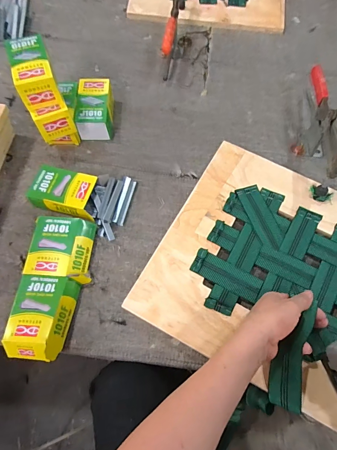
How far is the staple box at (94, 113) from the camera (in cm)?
63.0
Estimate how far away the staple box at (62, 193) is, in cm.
55.7
